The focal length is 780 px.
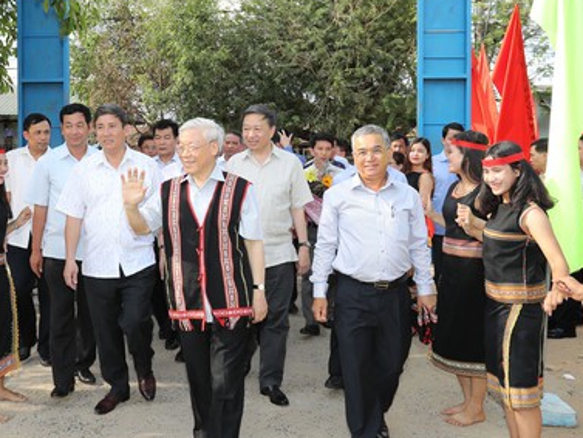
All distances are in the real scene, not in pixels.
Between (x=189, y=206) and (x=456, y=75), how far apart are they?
224 inches

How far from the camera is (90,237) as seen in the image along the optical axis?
5.08 metres

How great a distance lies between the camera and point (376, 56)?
24288mm

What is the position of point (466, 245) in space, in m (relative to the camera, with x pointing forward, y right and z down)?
(4.94, 1.07, 0.16)

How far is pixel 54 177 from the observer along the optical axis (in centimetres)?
564

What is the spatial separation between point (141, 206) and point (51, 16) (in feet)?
16.3

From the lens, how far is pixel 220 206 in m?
3.98

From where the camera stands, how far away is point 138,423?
16.3 ft

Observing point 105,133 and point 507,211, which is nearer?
point 507,211

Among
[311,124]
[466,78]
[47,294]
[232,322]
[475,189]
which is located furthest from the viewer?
[311,124]

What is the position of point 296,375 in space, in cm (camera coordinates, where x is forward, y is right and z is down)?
(616, 3, 122)

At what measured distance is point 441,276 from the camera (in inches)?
205

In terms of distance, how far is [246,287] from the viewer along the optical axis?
4033 millimetres

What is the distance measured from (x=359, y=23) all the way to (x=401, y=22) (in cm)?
134

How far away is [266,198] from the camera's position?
5.72m

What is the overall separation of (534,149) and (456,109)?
95.4 inches

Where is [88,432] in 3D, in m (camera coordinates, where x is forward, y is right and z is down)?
(4.78, -1.26, 1.33)

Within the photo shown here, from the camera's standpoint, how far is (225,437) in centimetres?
392

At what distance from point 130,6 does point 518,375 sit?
2822cm

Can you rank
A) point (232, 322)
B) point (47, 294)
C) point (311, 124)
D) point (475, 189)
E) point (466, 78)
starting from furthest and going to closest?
point (311, 124) → point (466, 78) → point (47, 294) → point (475, 189) → point (232, 322)

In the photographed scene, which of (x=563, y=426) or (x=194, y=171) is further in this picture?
(x=563, y=426)

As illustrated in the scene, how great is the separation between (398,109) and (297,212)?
61.3ft

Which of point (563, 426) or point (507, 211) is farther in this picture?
point (563, 426)
